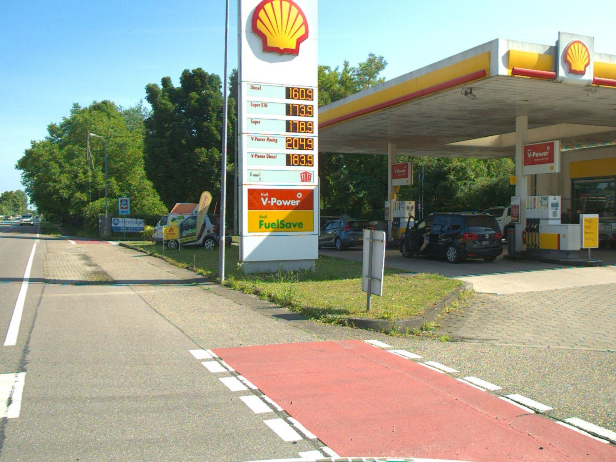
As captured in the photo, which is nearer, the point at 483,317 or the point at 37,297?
the point at 483,317

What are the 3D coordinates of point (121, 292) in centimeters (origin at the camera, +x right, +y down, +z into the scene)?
(-403, 126, 1361)

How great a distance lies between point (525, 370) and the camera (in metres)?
6.94

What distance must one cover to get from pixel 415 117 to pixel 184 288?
1115 centimetres

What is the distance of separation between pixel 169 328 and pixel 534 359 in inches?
195

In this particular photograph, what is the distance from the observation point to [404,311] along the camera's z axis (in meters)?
10.3

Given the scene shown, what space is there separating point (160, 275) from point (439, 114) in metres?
10.7

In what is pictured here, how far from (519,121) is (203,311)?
15025 millimetres

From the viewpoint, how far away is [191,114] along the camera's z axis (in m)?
44.1

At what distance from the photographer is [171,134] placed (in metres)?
44.8

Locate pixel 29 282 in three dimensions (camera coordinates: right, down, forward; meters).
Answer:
(-6.65, 1.17, 15.09)

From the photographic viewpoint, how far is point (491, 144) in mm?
31415

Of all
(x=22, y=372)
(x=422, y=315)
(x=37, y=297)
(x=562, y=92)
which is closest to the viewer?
(x=22, y=372)

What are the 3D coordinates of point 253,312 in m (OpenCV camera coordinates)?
(-0.94, 1.33, 10.72)

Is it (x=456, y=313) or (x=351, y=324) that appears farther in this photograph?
(x=456, y=313)

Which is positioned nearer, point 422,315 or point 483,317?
point 422,315

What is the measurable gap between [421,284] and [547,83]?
6.52m

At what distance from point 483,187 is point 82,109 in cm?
4248

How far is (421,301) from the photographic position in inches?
446

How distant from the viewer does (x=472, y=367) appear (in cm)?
685

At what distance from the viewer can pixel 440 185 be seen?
142ft

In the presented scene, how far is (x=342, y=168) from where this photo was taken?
161 feet

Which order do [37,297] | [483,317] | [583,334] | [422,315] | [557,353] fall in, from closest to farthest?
[557,353]
[583,334]
[422,315]
[483,317]
[37,297]
